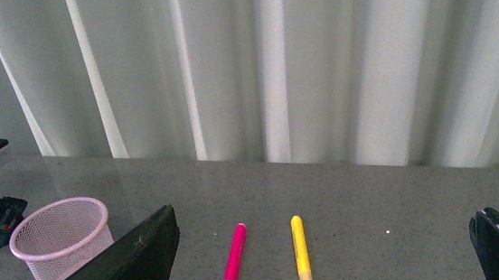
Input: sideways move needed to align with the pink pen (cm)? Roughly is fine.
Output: About 8 centimeters to the left, I think.
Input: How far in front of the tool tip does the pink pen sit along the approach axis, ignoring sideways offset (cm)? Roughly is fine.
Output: 21 centimeters from the fingertips.
